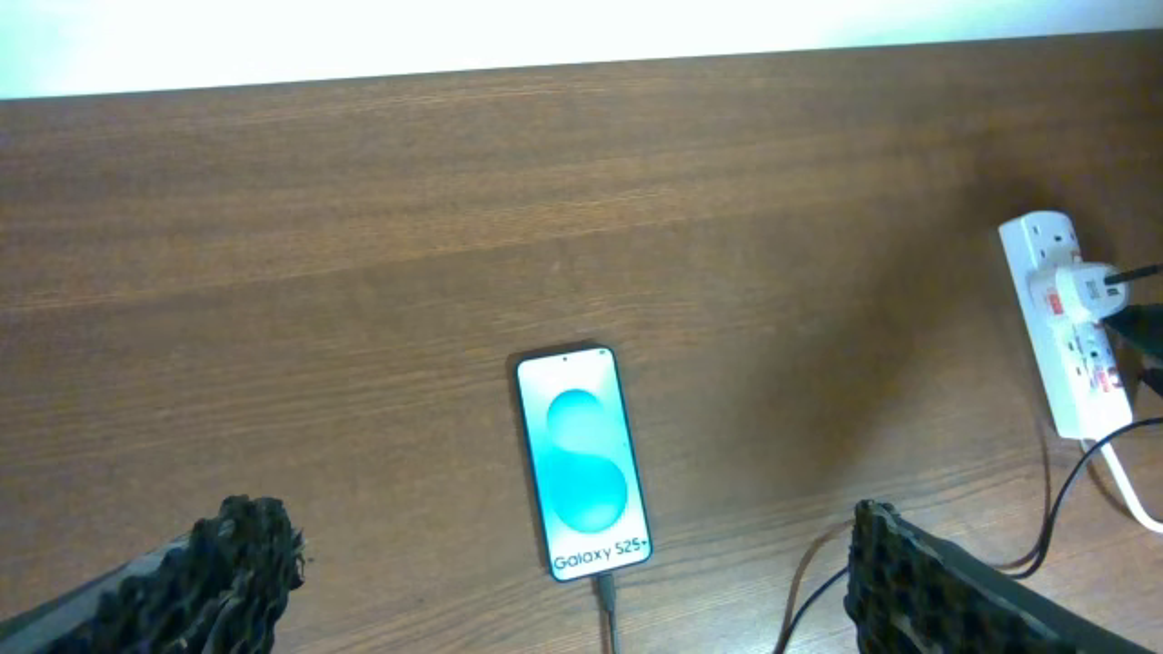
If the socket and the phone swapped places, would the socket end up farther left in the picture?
yes
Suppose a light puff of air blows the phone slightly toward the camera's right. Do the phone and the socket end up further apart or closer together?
closer together
